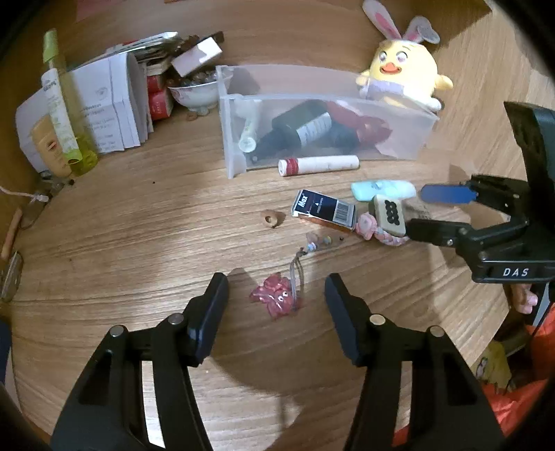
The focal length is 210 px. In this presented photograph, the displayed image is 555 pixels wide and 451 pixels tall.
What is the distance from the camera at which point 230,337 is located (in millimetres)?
106

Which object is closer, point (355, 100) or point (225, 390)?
point (225, 390)

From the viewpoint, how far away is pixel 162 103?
235 mm

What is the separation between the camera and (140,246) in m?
0.138

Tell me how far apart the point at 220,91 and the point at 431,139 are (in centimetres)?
39.1

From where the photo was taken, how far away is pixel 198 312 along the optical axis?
79 mm

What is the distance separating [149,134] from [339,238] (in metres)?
0.286

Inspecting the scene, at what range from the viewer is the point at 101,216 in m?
0.152

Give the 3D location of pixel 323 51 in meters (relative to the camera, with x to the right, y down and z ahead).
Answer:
(0.093, -0.349, 0.318)

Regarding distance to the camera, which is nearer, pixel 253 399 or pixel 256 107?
pixel 253 399

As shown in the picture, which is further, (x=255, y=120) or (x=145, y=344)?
(x=255, y=120)

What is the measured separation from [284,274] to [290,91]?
27.2 centimetres

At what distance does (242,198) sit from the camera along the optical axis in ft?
0.573

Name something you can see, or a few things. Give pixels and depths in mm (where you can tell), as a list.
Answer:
- pink charm (276,298): 122 mm
- green bottle (64,104)
- wooden desktop (139,243): 140 mm

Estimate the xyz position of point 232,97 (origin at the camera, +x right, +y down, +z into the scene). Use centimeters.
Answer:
(-3.2, -9.1, 13.1)

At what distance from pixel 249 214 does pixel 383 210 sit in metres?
0.104

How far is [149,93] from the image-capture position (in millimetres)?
217

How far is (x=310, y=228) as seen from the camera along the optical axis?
6.25 inches
